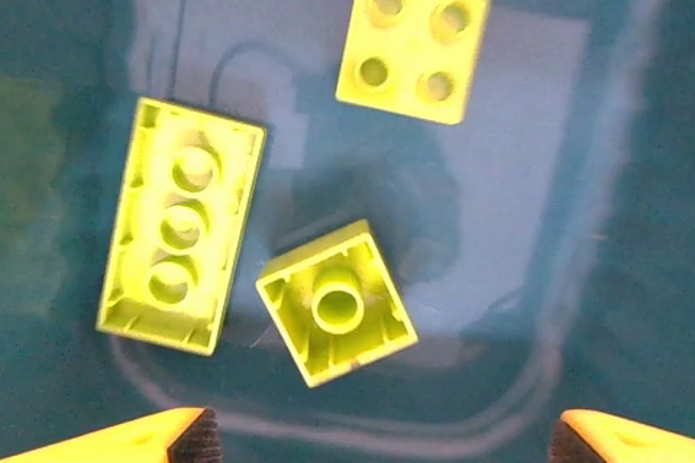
Operator: Which direction and how far sideways to align the fingertips with the small yellow-green lego at <330, 297>?
Robot: left by 0.014 m
Operator: 0.03 m forward along the gripper axis — would that still leave it short of the small yellow-green lego at <330, 297>? (Y/N)
Robot: Y
